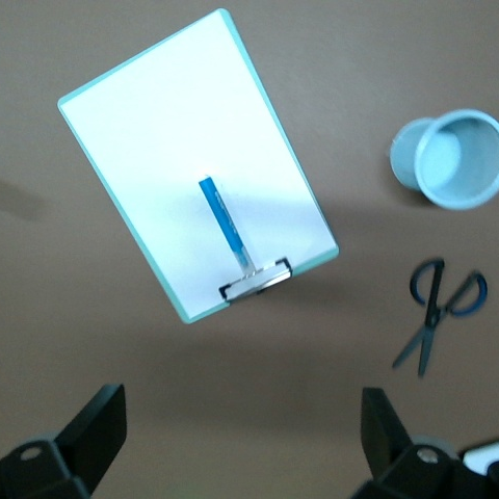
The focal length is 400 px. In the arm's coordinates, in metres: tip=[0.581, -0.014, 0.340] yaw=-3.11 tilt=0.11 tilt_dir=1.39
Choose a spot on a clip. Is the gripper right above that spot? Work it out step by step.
Clip: at (222, 222)
Spot straight below the gripper: (268, 238)
Error right in the image ≈ -0.053 m
Error up in the image ≈ 0.023 m
Image right, in the arm's axes = (cos(yaw), sin(yaw)) = (cos(-3.11), sin(-3.11)) = (-1.000, -0.032)
Image up, in the arm's axes = (-sin(yaw), cos(yaw)) = (0.032, -1.000)
Move = error right × image right + error up × image up = -0.053 × (-1.000, -0.032) + 0.023 × (0.032, -1.000) = (0.054, -0.021) m
New position = tip + move = (0.581, -0.014) + (0.054, -0.021) = (0.635, -0.035) m
Length of the move = √(0.054² + (-0.021)²) = 0.058 m
Lined up (within 0.02 m)? 0.058 ≥ 0.02, so no
